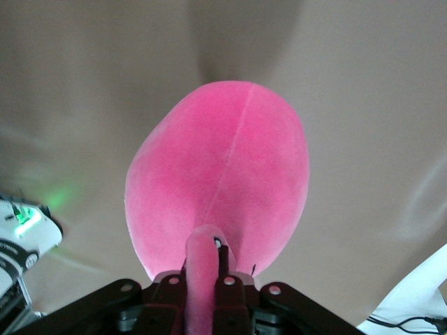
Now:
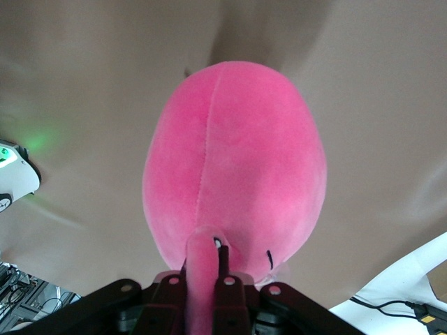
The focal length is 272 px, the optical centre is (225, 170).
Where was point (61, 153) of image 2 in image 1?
[78, 207]
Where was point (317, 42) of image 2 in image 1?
[285, 93]
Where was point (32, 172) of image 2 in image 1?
[54, 226]
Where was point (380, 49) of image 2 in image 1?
[341, 93]
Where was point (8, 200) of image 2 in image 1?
[35, 255]
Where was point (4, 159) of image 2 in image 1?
[29, 218]
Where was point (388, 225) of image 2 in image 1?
[387, 244]
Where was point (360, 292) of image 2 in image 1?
[377, 311]
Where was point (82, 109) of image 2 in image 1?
[93, 169]
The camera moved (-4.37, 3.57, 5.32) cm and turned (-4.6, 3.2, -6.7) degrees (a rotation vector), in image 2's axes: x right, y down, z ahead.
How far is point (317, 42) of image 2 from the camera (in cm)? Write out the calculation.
Same point in image 1: (285, 93)
Lens distortion: small
With the camera's turn undone = (285, 93) rotated by (4.6, -3.2, 6.7) degrees = (281, 77)
Disparity in x = 281 − 317 = -36 px
Pixels from centre = 281 − 225 = 56 px
Depth = (focal length × move right − pixels from centre × move ahead) / disparity = (272 × (-4.37) − 56 × 5.32) / (-36) = (-1188.64 − 297.92) / (-36) = -1486.56 / (-36) = 41.3 cm
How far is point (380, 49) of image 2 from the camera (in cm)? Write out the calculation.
Same point in image 1: (341, 93)
Lens distortion: small
With the camera's turn undone = (341, 93) rotated by (4.6, -3.2, 6.7) degrees = (335, 84)
Disparity in x = 335 − 380 = -45 px
Pixels from centre = 335 − 225 = 110 px
Depth = (focal length × move right − pixels from centre × move ahead) / disparity = (272 × (-4.37) − 110 × 5.32) / (-45) = (-1188.64 − 585.2) / (-45) = -1773.84 / (-45) = 39.4 cm
